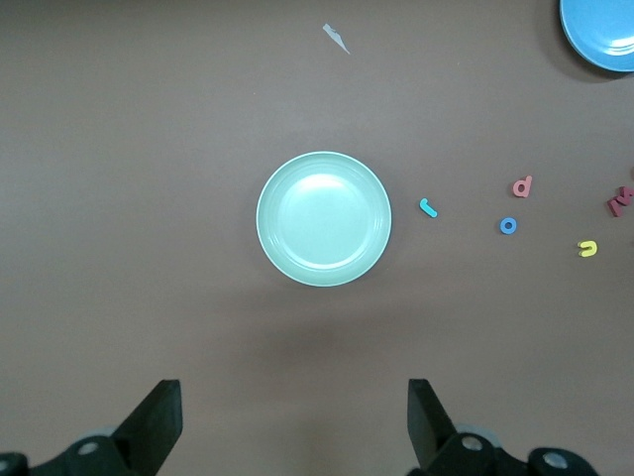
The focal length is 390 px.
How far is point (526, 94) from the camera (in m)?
0.562
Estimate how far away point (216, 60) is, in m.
0.558
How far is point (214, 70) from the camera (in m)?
0.560
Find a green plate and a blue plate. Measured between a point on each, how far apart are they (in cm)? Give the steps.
Green plate: pixel (324, 219), depth ~ 58.2 cm
Blue plate: pixel (598, 30), depth ~ 54.5 cm
Difference in the image plane ~ 47.5 cm
Depth difference = 58.2 - 54.5 = 3.7 cm
Straight-line distance = sqrt(difference in the image plane**2 + depth difference**2) = sqrt(47.5**2 + 3.7**2) = 47.6 cm
